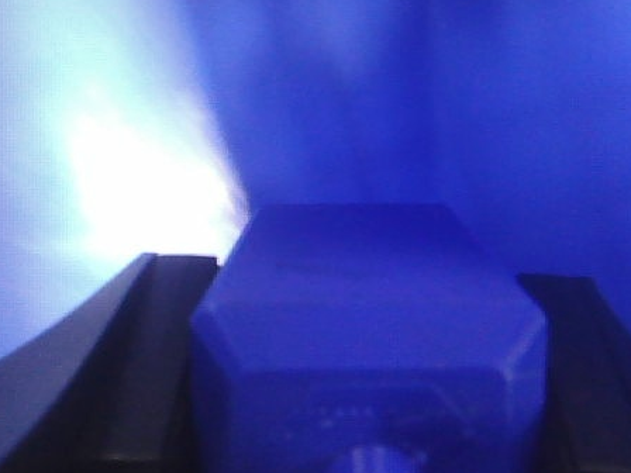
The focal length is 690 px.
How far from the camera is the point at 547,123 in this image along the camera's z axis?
0.169 meters

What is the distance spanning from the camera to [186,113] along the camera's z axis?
17.6 centimetres

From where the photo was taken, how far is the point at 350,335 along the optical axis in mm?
82

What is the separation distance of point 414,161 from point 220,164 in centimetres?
4.9

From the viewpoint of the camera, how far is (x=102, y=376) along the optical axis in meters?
0.090

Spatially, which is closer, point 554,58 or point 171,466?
point 171,466

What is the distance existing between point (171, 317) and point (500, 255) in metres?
0.100

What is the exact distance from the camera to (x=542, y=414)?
3.27 inches

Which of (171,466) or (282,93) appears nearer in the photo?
(171,466)

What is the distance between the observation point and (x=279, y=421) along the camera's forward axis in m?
0.080

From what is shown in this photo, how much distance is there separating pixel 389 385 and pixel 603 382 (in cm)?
2.8

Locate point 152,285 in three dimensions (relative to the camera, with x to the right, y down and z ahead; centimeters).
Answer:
(-2.5, 0.7, 10.9)

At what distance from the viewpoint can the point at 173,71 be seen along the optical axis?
0.177 meters

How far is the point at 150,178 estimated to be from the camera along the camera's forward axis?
0.582 feet

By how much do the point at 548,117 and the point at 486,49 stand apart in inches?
0.90

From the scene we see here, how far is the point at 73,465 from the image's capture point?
0.256 feet

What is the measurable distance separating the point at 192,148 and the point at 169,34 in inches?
1.18

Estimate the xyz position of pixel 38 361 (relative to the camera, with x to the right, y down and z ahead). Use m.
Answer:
(-0.032, 0.014, 0.086)

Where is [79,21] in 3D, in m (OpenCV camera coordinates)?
(-0.060, -0.055, 0.178)
